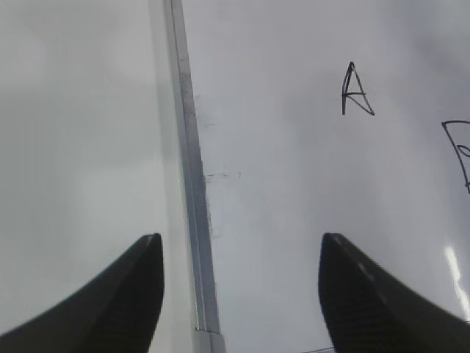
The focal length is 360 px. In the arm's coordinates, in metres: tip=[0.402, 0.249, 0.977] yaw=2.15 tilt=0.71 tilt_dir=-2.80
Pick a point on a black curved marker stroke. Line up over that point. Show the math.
Black curved marker stroke: pixel (351, 69)
Where the gripper would land: (192, 274)
Gap right in the image ≈ 0.162 m
Gap up in the image ≈ 0.214 m
Image right, in the arm's axes = (cos(yaw), sin(yaw)) = (cos(2.15), sin(2.15)) = (-0.547, 0.837)
Image up, in the arm's axes = (-sin(yaw), cos(yaw)) = (-0.837, -0.547)
Move = gap right × image right + gap up × image up = 0.162 × (-0.547, 0.837) + 0.214 × (-0.837, -0.547) = (-0.268, 0.019) m
Goal = tip + move = (0.402, 0.249) + (-0.268, 0.019) = (0.134, 0.268) m
Length of the move = √((-0.268)² + 0.019²) = 0.269 m
Lined up before the move (within 0.02 m)? 0.269 ≥ 0.02, so no
